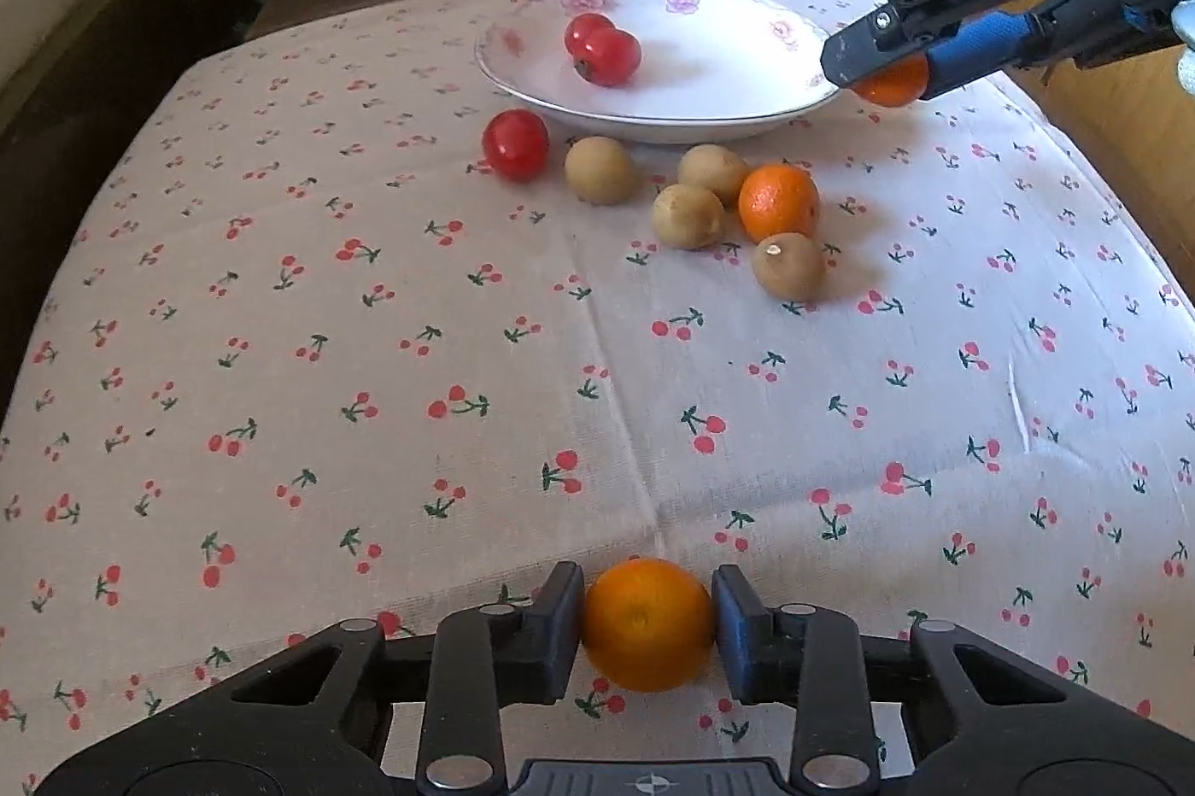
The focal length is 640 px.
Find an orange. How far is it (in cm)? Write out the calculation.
Position in the image: (646, 615)
Edge pixels: (648, 558), (648, 692)
Apparent size = 692 - 558 = 134 px
Real size ≈ 3.0 cm
Distance from the camera = focal length × real size / apparent size = 640 × 3.0 / 134 = 14.3 cm
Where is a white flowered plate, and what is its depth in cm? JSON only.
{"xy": [731, 64], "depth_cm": 30.9}
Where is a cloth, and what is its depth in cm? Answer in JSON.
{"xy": [328, 372], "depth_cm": 20.0}
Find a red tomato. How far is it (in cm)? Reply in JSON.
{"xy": [513, 137], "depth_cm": 24.0}
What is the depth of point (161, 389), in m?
0.188
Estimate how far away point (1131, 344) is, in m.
0.237
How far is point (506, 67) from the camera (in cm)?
27.2
